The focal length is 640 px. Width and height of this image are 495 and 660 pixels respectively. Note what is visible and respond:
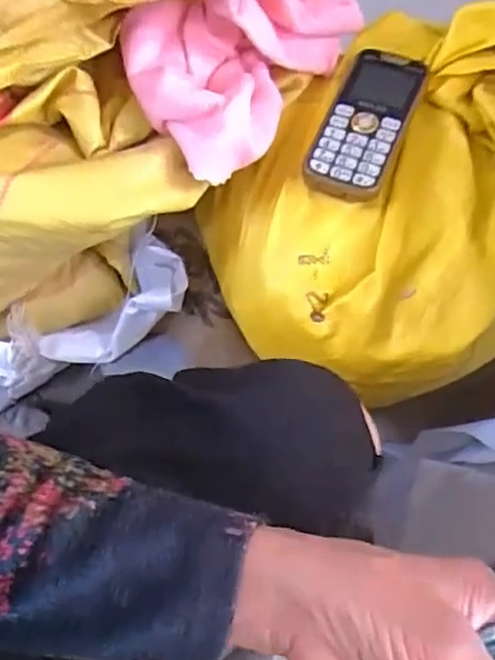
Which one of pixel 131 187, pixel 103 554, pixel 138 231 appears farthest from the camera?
pixel 138 231

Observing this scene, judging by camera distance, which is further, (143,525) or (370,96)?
(370,96)

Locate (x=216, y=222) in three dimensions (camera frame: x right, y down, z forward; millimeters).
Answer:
(-27, -85, 513)

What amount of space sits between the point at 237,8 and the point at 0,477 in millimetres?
340

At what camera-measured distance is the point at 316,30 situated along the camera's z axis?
51.1cm

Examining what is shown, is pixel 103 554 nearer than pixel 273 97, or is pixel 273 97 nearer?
pixel 103 554

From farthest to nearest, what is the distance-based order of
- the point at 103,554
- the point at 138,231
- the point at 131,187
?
the point at 138,231 > the point at 131,187 > the point at 103,554

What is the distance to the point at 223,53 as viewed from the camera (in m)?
0.486

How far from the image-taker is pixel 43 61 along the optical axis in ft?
1.464

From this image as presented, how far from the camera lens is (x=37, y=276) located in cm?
51.2

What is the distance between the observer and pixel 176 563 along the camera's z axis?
27.5 cm

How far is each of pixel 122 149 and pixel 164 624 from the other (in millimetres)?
327

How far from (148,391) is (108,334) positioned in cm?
21.9

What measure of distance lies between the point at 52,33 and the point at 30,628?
1.202 ft

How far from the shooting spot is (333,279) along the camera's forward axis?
1.516ft

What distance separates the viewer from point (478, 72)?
0.503m

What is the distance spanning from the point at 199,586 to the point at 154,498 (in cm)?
4.7

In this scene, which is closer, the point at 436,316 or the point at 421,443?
the point at 436,316

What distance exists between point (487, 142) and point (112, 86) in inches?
11.56

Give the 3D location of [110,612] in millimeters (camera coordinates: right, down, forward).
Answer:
(-63, 130, 282)

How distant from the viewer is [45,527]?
0.955ft

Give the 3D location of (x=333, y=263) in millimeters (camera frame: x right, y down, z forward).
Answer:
(60, -46, 465)

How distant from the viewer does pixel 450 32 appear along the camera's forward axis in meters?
0.523
